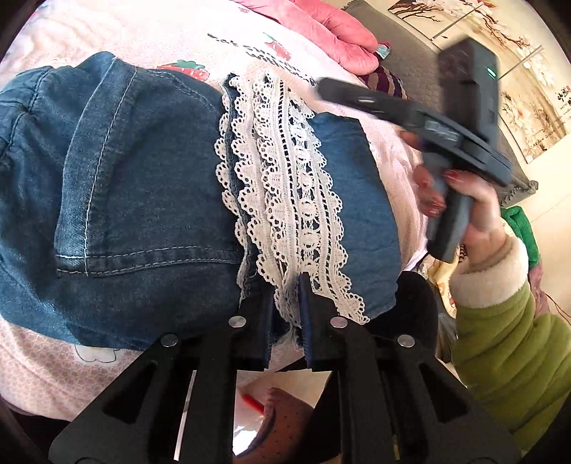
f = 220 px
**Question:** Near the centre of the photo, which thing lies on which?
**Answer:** Strips of pale, scalloped lace lie on dark blue fabric.

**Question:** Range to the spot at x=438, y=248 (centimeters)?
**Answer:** Around 18.5 cm.

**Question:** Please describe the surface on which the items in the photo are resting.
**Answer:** The items are resting on a pale cloth with a printed pattern that includes strawberries.

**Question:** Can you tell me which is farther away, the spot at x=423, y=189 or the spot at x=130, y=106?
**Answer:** The spot at x=423, y=189.

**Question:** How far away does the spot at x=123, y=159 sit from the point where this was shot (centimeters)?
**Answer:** Around 6.5 cm.

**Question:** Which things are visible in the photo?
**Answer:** The visible things include dark blue denim fabric, pale lace trim, a pale patterned cloth, a pink item, and a hand in a green sleeve holding a black device.

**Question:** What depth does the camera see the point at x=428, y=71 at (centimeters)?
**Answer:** Around 97.0 cm.

